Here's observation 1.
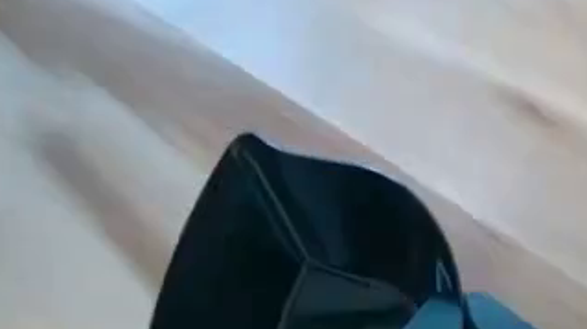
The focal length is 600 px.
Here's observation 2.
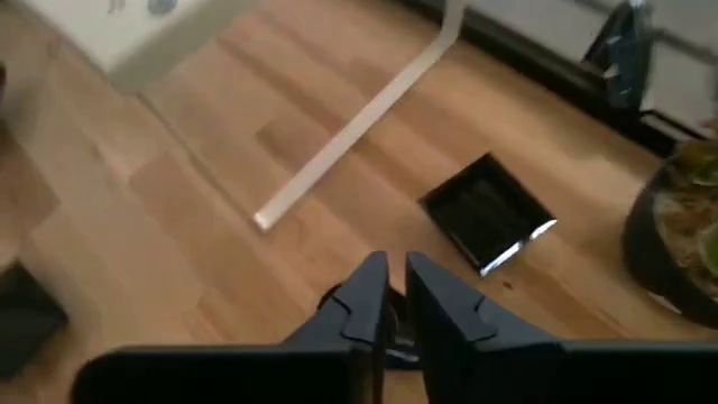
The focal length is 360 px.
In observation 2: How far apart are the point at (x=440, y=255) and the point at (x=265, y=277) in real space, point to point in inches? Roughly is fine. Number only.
5
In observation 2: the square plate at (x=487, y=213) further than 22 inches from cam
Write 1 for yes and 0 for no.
0
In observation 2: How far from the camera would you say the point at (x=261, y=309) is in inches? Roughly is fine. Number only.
9
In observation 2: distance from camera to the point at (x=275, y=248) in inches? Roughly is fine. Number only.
10
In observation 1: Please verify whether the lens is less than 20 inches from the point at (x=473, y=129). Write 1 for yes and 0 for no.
1
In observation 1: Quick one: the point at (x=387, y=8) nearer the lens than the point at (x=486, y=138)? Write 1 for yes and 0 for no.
0
